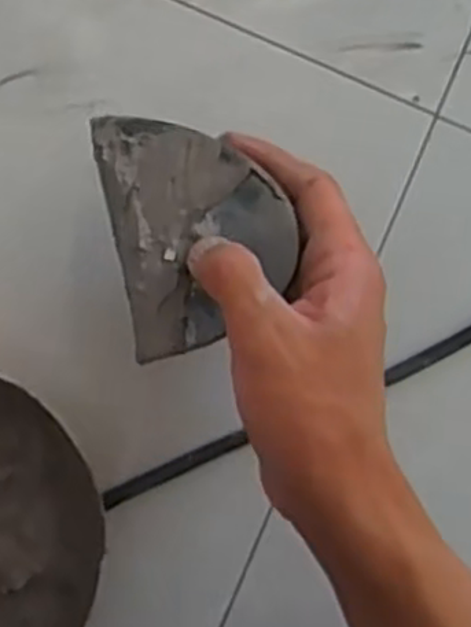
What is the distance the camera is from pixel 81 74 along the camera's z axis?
1.364 ft

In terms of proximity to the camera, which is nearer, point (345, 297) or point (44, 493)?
point (345, 297)

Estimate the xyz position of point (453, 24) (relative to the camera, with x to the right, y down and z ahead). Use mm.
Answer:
(107, -142, 438)

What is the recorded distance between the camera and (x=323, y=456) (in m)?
0.32

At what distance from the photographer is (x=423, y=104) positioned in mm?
441

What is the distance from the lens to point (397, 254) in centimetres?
44.7

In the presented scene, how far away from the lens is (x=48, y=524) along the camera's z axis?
0.43 m

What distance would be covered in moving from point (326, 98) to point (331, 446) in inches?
7.33

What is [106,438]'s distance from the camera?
443mm

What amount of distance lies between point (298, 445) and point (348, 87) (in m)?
0.19

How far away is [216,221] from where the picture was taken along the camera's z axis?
0.37 meters

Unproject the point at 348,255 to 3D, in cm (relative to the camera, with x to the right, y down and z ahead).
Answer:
(4.3, -2.2, 34.6)

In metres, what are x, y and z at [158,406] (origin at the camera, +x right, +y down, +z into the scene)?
(-0.037, 0.044, 0.437)

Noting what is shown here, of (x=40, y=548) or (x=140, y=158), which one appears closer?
(x=140, y=158)

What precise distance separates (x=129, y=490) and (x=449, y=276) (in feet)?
0.62

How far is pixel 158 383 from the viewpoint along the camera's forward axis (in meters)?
0.43

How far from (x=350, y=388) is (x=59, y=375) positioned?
0.17 m

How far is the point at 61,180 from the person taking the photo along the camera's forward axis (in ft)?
1.39

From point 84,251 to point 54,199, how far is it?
29 millimetres

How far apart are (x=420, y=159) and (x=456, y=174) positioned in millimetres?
19
